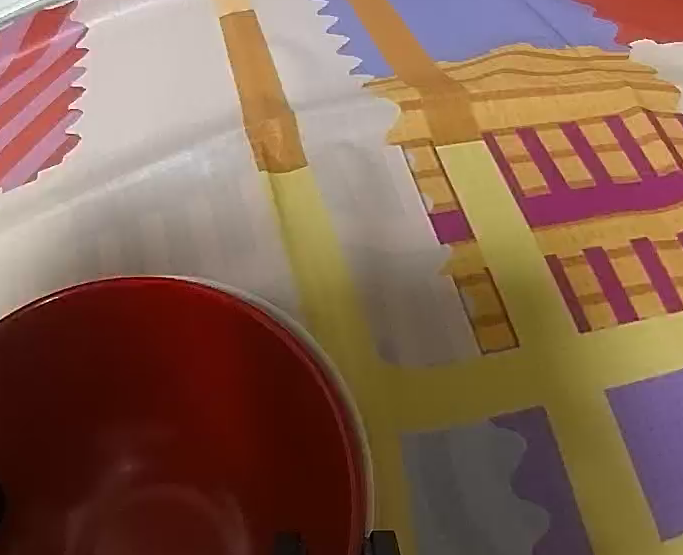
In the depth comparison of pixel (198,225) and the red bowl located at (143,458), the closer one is the red bowl located at (143,458).
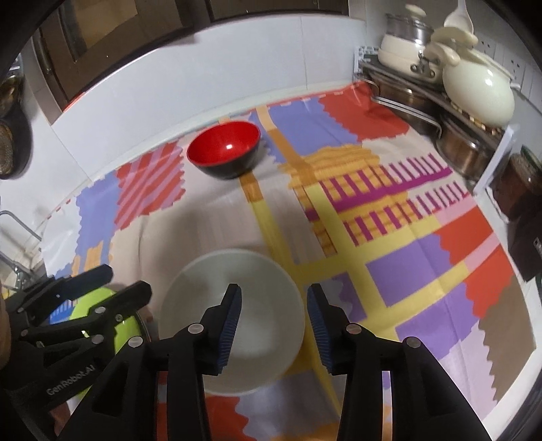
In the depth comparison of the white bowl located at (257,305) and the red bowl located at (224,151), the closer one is the white bowl.
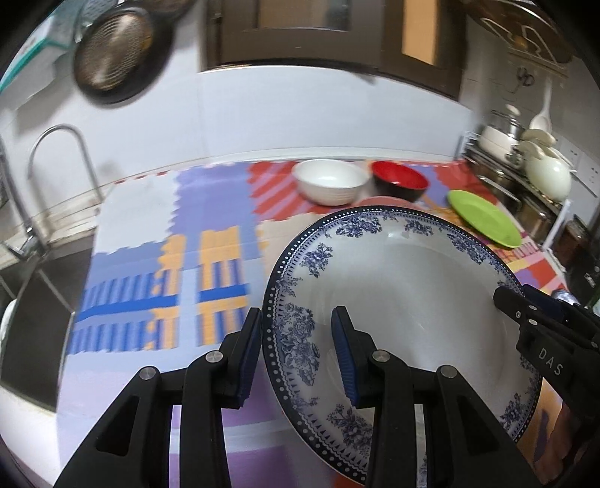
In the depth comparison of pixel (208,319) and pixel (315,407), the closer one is pixel (315,407).
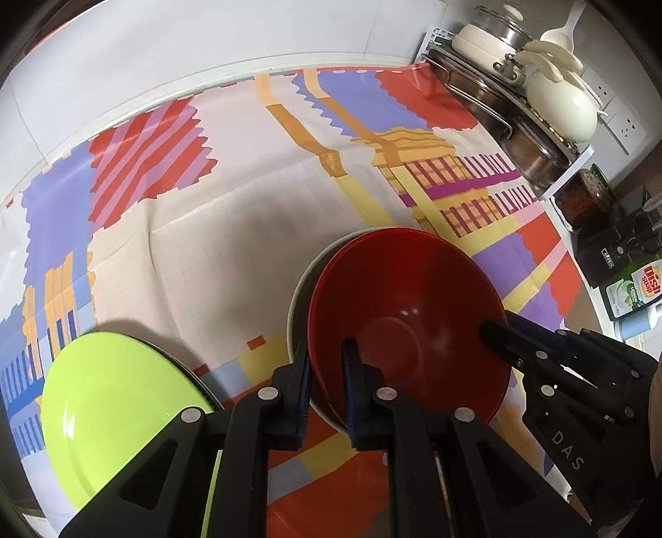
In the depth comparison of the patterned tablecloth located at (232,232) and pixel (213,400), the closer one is pixel (213,400).
